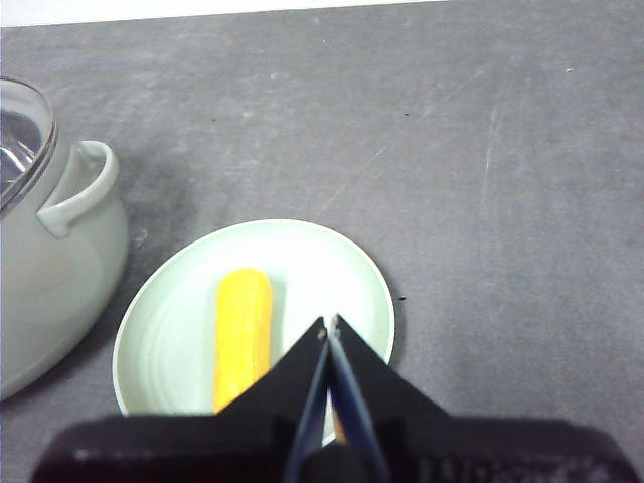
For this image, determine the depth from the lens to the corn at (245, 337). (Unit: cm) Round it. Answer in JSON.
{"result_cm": 30}
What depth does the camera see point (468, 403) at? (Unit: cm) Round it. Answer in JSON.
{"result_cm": 30}
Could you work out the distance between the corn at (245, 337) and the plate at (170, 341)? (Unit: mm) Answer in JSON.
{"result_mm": 79}
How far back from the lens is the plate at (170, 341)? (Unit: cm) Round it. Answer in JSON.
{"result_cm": 35}
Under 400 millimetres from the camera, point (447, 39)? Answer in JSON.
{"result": false}
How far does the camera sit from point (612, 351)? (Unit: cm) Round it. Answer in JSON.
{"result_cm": 31}
